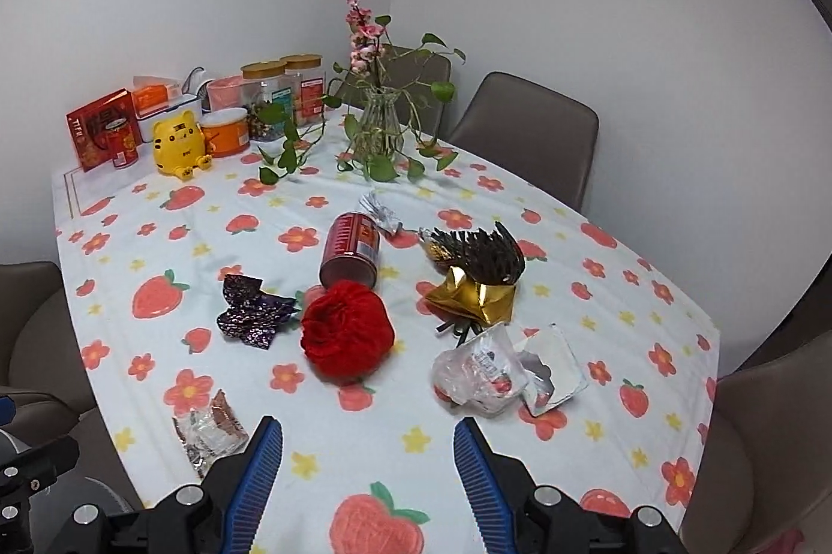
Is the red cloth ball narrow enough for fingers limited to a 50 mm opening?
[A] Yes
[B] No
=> B
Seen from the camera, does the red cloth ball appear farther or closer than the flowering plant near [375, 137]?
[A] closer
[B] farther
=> A
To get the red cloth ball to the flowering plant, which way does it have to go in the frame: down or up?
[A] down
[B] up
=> B
